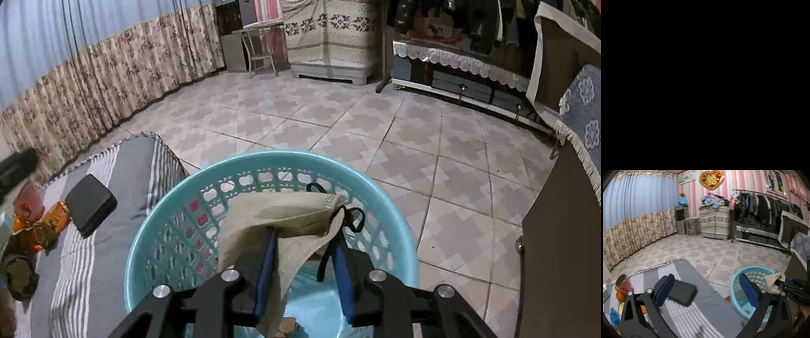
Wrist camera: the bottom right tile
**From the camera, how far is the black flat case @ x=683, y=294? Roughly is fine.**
Approximately 9in.

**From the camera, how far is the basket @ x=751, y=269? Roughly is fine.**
Approximately 12in.

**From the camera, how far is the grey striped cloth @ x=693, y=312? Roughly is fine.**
Approximately 7in.

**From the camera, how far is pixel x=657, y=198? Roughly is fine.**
Approximately 68in.

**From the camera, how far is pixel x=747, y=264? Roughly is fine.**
Approximately 44in.

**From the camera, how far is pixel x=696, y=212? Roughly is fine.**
Approximately 97in.

